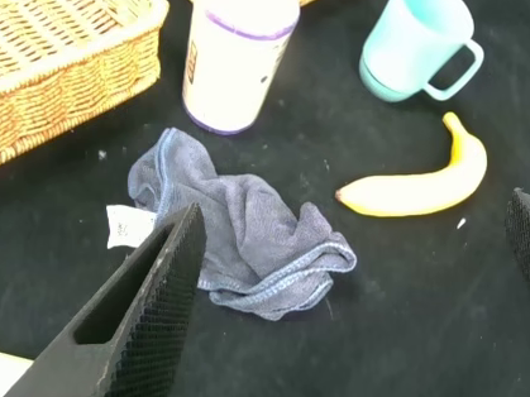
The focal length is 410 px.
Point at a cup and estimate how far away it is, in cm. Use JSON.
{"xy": [421, 32], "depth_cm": 33.8}
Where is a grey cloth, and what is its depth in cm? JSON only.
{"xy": [275, 253], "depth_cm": 25.3}
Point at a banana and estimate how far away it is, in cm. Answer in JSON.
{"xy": [399, 195], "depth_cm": 34.7}
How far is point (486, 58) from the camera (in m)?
0.525
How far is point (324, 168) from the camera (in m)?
0.359
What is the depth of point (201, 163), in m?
0.283
